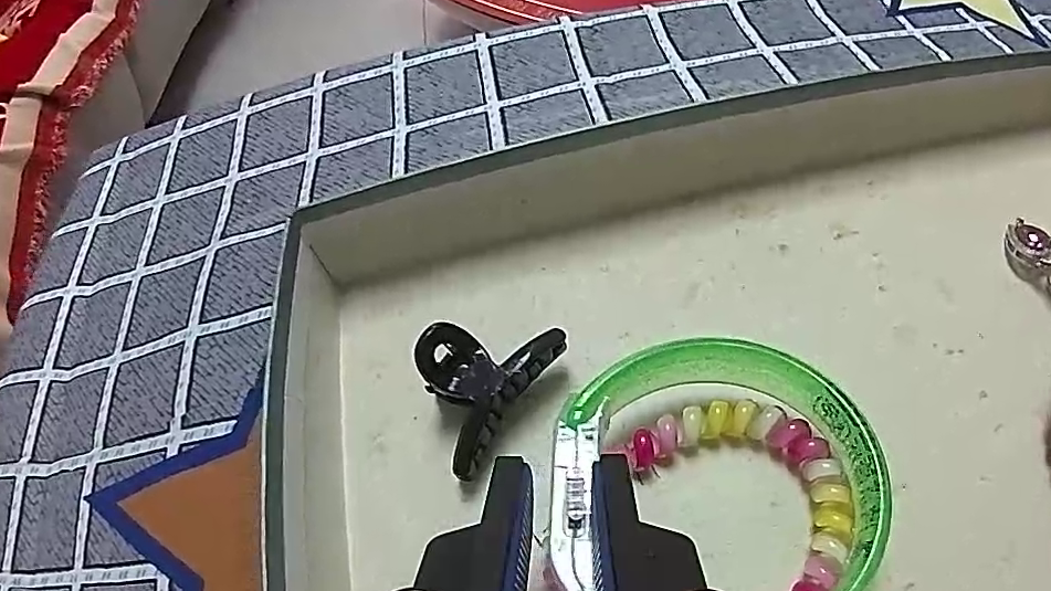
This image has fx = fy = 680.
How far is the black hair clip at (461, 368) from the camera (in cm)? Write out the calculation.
True size ~ 2.7 cm
Edges: (419, 338), (510, 404)
Apparent size = sqrt((510 - 419)**2 + (404 - 338)**2) = 112 px
Distance = focal length * true size / apparent size = 680 * 2.7 / 112 = 16.4 cm
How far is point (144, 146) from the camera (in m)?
0.291
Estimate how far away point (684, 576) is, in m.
0.086
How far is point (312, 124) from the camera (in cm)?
28.0
